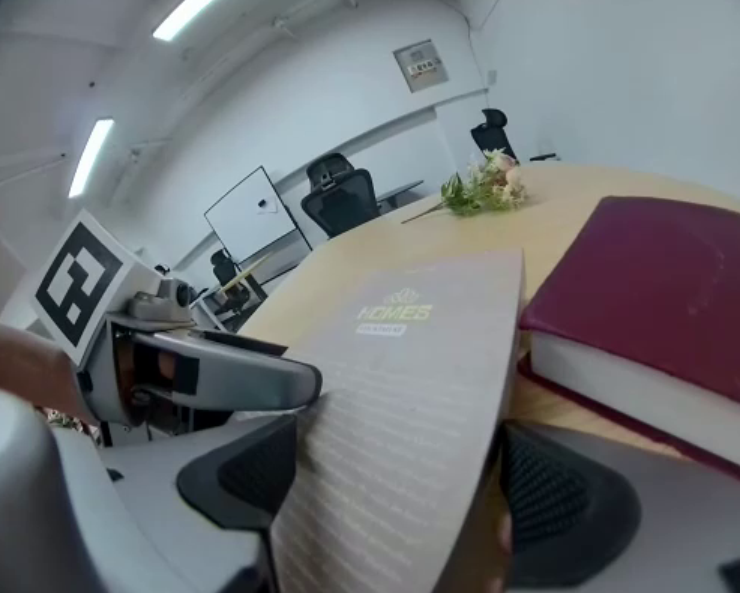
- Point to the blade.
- I'd need a view that shows the blade, and this one doesn't.
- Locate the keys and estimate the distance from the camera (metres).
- I can't see the keys here.
- Give a pixel on a flower sprig, and its distance along the optical axis in metres.
- <485, 183>, 0.4 metres
